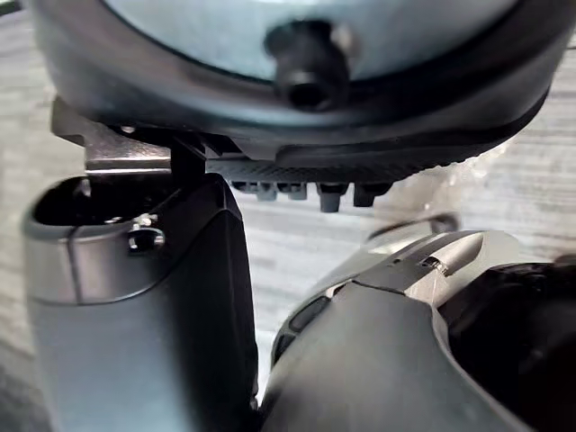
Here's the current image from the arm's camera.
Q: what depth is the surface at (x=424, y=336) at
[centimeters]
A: 6.1 cm
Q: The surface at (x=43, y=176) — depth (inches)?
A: 38.1 in
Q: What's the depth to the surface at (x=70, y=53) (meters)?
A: 0.043 m
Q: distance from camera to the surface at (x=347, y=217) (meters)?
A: 0.672 m
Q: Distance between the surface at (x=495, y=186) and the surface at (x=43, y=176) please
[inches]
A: 54.2 in
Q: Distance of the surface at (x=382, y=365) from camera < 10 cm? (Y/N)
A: Y
